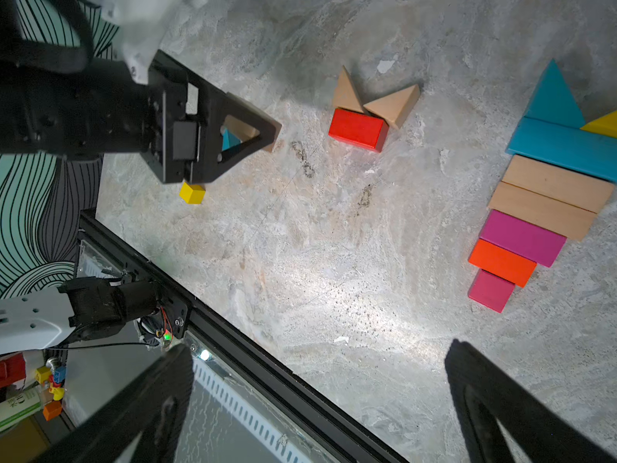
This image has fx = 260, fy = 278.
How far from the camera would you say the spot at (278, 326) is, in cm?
37.6
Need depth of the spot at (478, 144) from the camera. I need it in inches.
10.2
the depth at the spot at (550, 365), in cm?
24.1
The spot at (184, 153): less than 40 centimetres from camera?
Yes
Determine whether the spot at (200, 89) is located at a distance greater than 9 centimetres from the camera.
Yes
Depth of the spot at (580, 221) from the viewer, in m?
0.216
